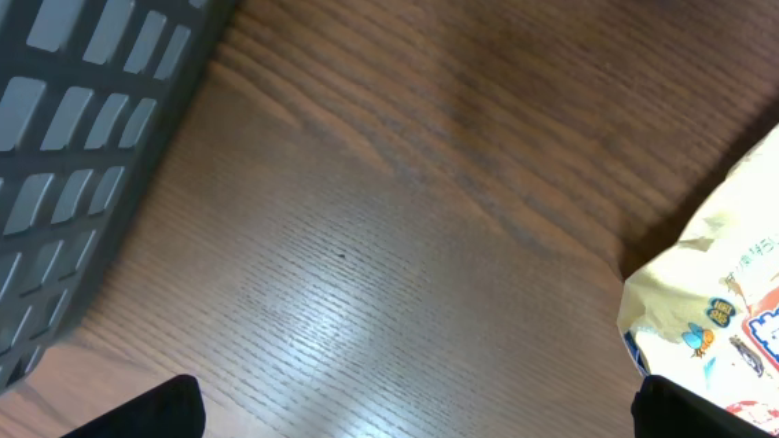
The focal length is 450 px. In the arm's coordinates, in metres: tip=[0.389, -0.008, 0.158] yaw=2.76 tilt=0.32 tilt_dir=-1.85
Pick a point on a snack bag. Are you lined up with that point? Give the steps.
Snack bag: at (735, 310)
Going straight down, the gripper lands at: (422, 264)
Offset right in the image ~ 0.155 m
Offset up in the image ~ -0.015 m
Image right, in the arm's axes = (cos(yaw), sin(yaw)) = (cos(2.76), sin(2.76)) = (-0.928, 0.372)
Image up, in the arm's axes = (-sin(yaw), cos(yaw)) = (-0.372, -0.928)
Move = offset right * image right + offset up * image up = 0.155 * (-0.928, 0.372) + (-0.015) * (-0.372, -0.928) = (-0.138, 0.072) m
New position = tip + move = (0.389, -0.008) + (-0.138, 0.072) = (0.251, 0.064) m
Distance to move = sqrt((-0.138)**2 + 0.072**2) = 0.156 m
Lined up (within 0.02 m)? 0.156 >= 0.02, so no
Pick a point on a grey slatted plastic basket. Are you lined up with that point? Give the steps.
Grey slatted plastic basket: at (88, 63)
Going straight down, the gripper lands at: (422, 264)
Offset right in the image ~ -0.115 m
Offset up in the image ~ 0.086 m
Image right, in the arm's axes = (cos(yaw), sin(yaw)) = (cos(2.76), sin(2.76)) = (-0.928, 0.372)
Image up, in the arm's axes = (-sin(yaw), cos(yaw)) = (-0.372, -0.928)
Move = offset right * image right + offset up * image up = -0.115 * (-0.928, 0.372) + 0.086 * (-0.372, -0.928) = (0.075, -0.123) m
New position = tip + move = (0.389, -0.008) + (0.075, -0.123) = (0.464, -0.131) m
Distance to move = sqrt(0.075**2 + (-0.123)**2) = 0.144 m
Lined up (within 0.02 m)? 0.144 >= 0.02, so no
